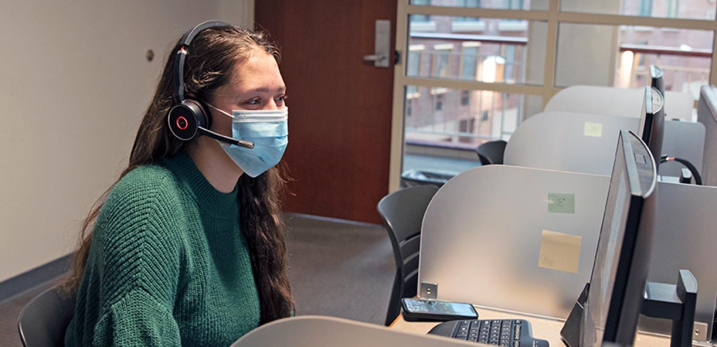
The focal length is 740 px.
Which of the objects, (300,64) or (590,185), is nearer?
(590,185)

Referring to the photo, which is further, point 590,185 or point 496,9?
point 496,9

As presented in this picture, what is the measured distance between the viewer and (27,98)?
10.4 ft

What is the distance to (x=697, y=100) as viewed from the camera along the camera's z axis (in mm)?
3803

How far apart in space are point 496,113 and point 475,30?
0.49 metres

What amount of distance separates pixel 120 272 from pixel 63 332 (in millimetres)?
288

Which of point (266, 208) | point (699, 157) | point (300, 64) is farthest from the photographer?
point (300, 64)

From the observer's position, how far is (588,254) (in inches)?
63.9

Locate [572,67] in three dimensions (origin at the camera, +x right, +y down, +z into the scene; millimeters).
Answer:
(1148, -568, 3975)

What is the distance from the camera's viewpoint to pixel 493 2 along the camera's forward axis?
13.3 ft

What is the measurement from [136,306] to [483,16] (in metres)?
3.29

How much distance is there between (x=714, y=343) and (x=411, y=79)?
298 centimetres

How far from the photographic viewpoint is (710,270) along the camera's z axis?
4.72 feet

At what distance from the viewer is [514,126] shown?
4223 millimetres

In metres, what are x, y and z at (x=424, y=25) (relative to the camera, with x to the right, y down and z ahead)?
(0.38, -0.85, 4.24)

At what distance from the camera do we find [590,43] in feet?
12.9

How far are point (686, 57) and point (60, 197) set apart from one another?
3173 mm

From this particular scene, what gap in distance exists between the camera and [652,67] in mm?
2309

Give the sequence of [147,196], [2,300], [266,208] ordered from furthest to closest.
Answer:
[2,300], [266,208], [147,196]

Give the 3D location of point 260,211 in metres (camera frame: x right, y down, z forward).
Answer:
(-0.21, 0.08, 1.56)

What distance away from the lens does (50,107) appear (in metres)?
3.31

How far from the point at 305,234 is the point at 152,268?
3.18 meters

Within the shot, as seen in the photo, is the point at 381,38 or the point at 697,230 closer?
the point at 697,230
